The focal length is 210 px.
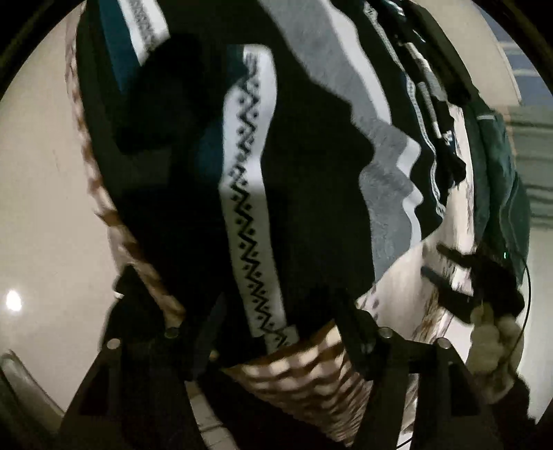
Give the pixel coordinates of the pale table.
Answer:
(45, 215)

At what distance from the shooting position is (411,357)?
0.060 metres

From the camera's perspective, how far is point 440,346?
0.192ft

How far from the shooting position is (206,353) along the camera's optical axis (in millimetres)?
74

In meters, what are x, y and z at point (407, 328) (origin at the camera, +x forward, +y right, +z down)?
(0.265, 0.202, 0.150)

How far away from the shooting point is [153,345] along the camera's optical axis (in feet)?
0.201

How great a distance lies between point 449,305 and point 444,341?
0.880ft

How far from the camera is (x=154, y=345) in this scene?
6.1 centimetres

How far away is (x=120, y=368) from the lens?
0.045 metres

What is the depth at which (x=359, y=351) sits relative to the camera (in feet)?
0.230

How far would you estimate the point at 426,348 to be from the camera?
62mm

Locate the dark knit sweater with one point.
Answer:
[304, 194]

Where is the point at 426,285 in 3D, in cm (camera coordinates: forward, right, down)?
(28.9, 25.0, 8.9)

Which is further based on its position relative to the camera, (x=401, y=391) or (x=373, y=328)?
(x=373, y=328)

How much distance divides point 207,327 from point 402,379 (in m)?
0.076

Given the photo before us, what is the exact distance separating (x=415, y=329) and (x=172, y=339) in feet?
1.265
